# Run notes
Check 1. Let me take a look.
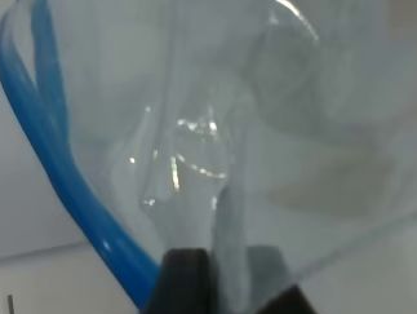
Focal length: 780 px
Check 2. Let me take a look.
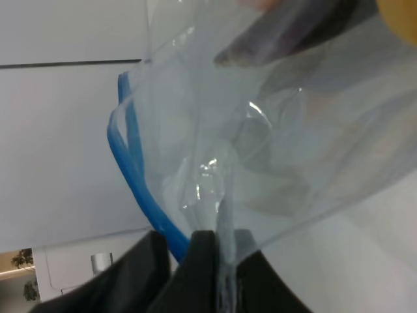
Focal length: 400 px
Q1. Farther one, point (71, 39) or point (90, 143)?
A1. Point (90, 143)

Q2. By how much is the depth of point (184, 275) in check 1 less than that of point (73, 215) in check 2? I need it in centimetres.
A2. 78 centimeters

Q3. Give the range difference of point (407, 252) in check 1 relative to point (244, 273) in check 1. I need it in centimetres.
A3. Approx. 24 centimeters

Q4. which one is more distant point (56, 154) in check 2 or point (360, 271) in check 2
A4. Point (56, 154) in check 2

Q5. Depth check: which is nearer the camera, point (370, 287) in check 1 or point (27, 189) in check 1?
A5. Point (370, 287) in check 1

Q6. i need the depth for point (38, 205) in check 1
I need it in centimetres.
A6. Approx. 93 centimeters

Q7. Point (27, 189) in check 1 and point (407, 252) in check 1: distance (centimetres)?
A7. Approx. 64 centimeters

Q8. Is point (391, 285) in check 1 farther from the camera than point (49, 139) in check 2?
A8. No

